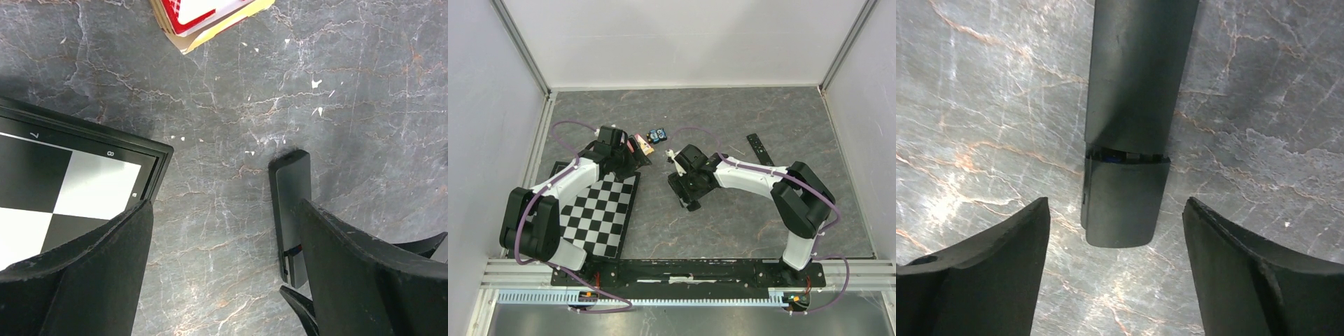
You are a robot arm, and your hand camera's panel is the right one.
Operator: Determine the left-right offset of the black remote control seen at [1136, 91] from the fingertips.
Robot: right: 0.8 centimetres
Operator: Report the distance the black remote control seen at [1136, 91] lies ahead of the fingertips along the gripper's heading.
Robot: 2.2 centimetres
